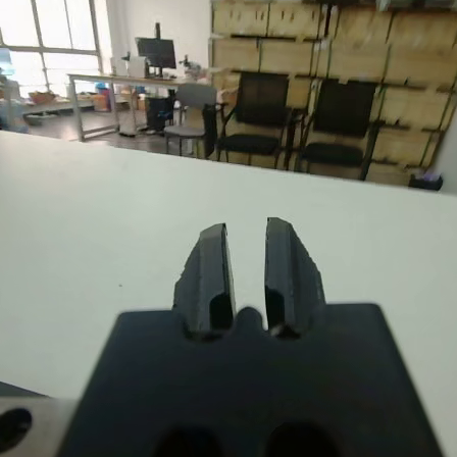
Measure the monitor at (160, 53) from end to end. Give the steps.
True span ~ 39.5 cm
Endpoints: (139, 53), (173, 53)
Apparent span = 173 - 139 = 34 px
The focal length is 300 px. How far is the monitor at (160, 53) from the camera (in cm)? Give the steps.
Depth = focal length * true span / apparent span = 300 * 39.5 / 34 = 348.5 cm
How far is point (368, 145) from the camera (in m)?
2.24
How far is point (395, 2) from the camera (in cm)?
202.2
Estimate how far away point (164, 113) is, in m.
3.50
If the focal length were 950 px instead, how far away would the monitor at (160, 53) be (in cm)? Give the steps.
Depth = focal length * true span / apparent span = 950 * 39.5 / 34 = 1103.7 cm
